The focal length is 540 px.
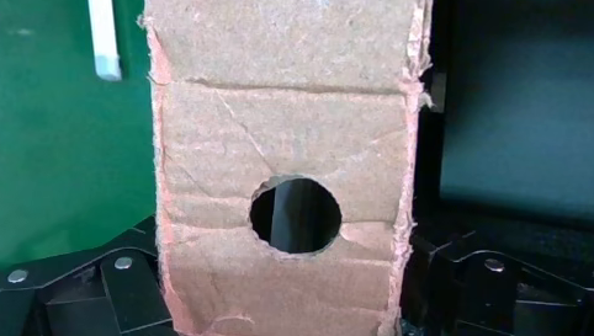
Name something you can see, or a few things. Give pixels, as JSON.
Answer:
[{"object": "small box", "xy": [288, 22]}]

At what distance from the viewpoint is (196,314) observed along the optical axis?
0.12 metres

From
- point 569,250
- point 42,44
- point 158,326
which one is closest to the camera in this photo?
point 158,326

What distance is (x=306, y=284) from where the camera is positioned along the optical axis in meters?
0.12

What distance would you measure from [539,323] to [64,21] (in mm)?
1357

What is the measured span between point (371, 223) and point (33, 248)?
177.7cm

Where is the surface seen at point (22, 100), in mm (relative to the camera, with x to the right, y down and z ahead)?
(-759, -188, 1423)

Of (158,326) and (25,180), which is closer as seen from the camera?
(158,326)

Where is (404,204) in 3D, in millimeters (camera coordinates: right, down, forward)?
(21, 7, 109)

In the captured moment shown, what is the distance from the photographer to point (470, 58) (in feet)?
1.21

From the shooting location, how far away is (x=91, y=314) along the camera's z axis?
0.12 m

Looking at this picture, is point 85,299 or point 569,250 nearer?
point 85,299

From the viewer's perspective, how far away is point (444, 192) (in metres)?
0.41

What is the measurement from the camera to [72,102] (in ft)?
4.44

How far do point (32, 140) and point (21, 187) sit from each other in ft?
0.61

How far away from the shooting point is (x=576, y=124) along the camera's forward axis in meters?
0.35

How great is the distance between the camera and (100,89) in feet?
4.25

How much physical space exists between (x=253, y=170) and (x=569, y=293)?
2.84 inches
